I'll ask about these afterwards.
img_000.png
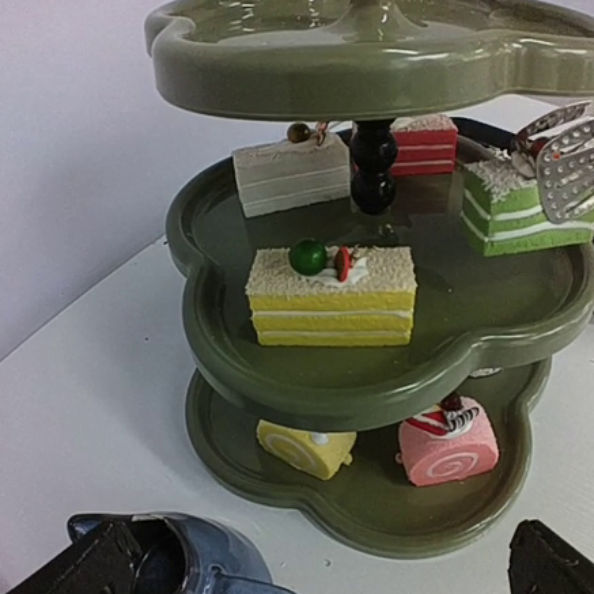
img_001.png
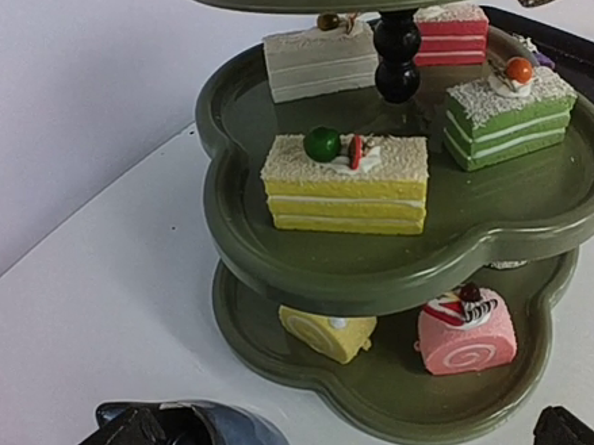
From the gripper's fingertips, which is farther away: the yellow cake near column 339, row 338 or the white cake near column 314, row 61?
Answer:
the white cake
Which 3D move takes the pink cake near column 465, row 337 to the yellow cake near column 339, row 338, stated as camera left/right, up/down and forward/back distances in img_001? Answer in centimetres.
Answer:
left by 7.2 centimeters / down by 0.4 centimeters / forward by 1.6 centimeters
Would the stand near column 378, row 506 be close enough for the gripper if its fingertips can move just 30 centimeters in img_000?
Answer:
yes
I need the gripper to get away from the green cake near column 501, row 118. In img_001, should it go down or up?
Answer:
down
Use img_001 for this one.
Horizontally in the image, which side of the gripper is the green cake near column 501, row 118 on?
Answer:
right
